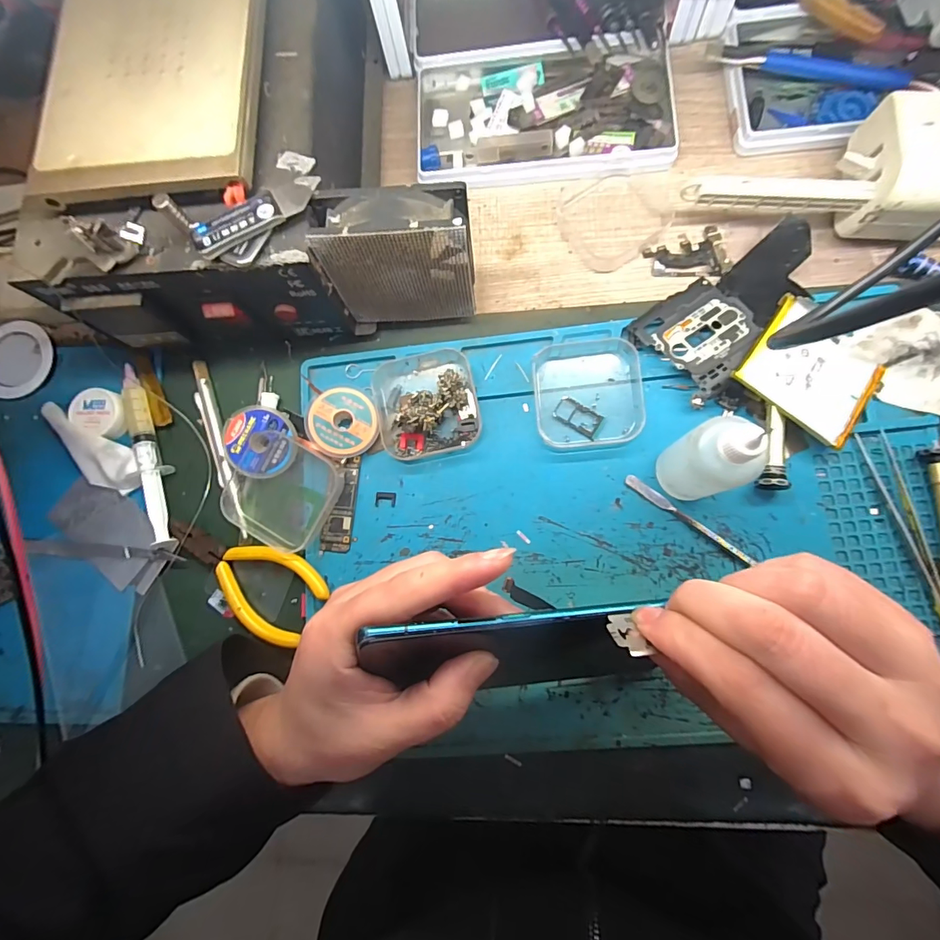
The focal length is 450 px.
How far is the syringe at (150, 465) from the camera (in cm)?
29.7
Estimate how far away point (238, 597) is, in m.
0.274
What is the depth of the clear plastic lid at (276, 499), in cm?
28.4
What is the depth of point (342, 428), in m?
0.276
